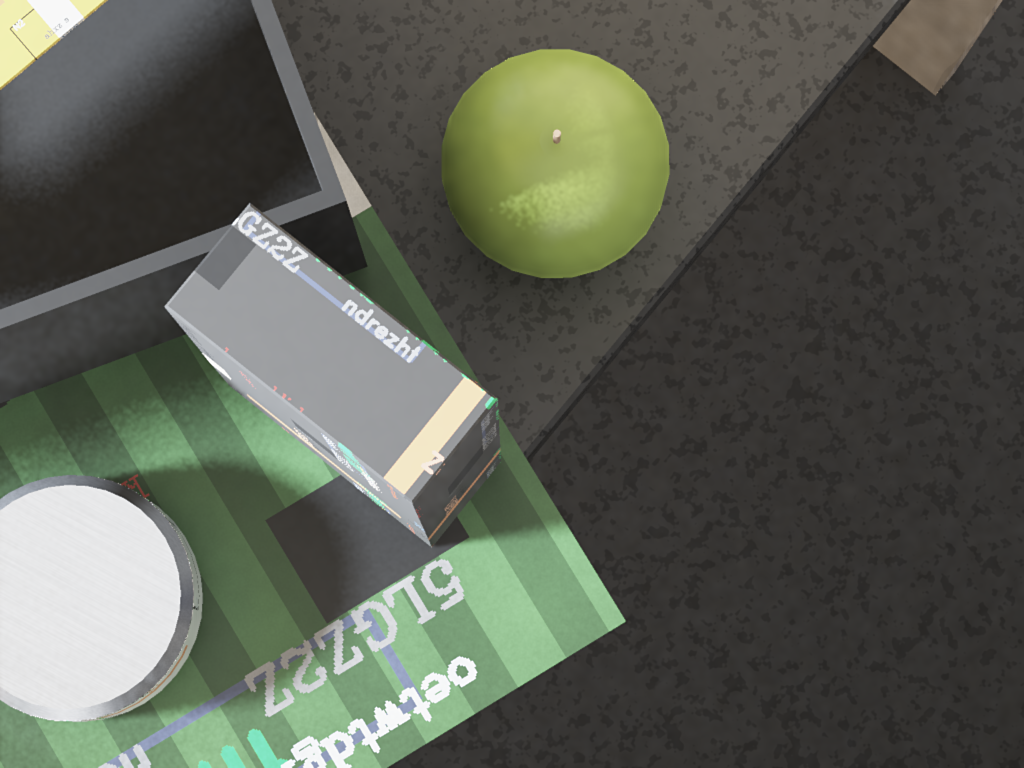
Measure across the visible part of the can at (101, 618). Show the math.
Actual size ≈ 8.3 cm
Edges: (101, 478), (101, 719)
Size in the image = 719 − 478 = 241 px
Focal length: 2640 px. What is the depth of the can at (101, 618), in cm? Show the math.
Distance = focal length × actual size / size in the image = 2640 × 8.3 / 241 = 90.9 cm
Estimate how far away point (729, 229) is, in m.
1.659
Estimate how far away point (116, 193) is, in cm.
95.9
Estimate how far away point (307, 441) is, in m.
0.899
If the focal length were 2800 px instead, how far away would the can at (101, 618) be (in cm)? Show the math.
Distance = focal length × actual size / size in the image = 2800 × 8.3 / 241 = 96.4 cm
